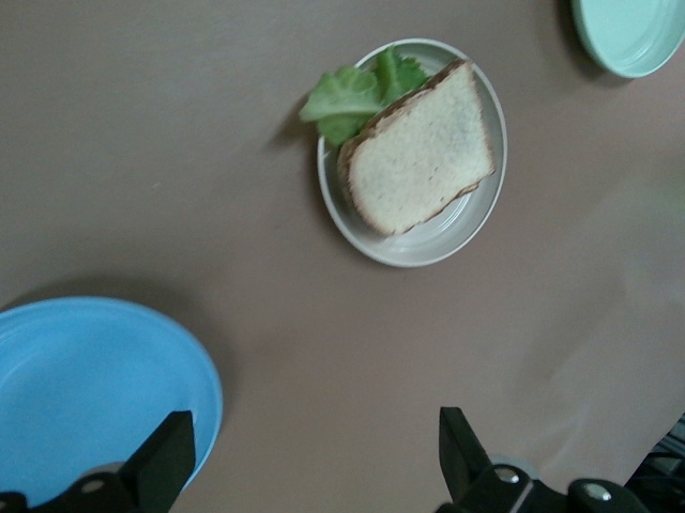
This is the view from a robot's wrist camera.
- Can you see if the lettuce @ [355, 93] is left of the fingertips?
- nope
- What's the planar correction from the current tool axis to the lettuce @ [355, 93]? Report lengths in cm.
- right 1.8 centimeters, then up 17.9 centimeters
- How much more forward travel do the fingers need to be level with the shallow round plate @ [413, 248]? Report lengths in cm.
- 24.5 centimeters
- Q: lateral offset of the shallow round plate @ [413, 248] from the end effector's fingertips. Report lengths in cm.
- right 7.6 centimeters
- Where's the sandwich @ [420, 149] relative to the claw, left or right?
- right
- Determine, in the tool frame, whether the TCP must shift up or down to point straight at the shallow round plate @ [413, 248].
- up
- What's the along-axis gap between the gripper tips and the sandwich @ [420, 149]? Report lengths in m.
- 0.192 meters
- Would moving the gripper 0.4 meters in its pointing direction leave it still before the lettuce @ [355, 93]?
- nope
